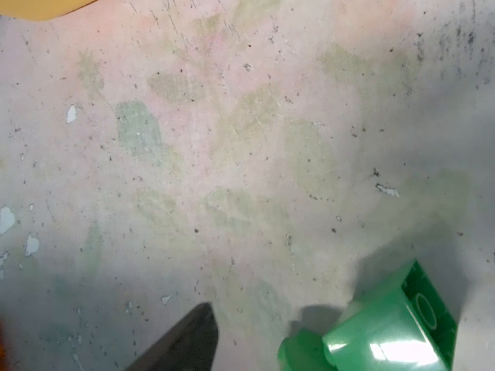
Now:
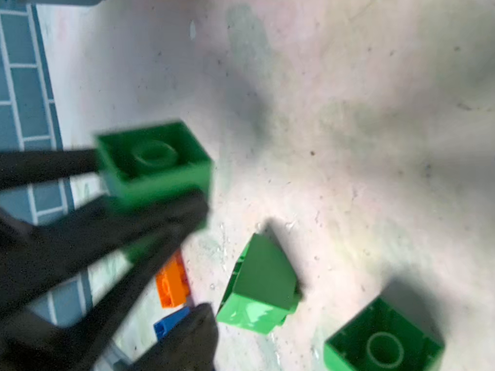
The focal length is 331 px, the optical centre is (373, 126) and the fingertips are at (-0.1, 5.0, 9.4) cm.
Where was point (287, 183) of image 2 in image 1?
[167, 258]
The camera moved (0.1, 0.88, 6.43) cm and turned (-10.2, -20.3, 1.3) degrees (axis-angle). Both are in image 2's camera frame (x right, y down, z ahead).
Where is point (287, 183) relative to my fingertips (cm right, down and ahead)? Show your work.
Match in image 1: (167, 258)
Lens distortion: small, but non-square pixels can throw off triangulation
Depth: about 16.9 cm
Right of the camera: about -4.4 cm
Down from the camera: about 2.7 cm
Offset = (right, down, depth) - fingertips = (-4.4, 2.7, 16.9) - (-0.1, 5.0, 9.4) = (-4.3, -2.3, 7.5) cm
Between the fingers? no
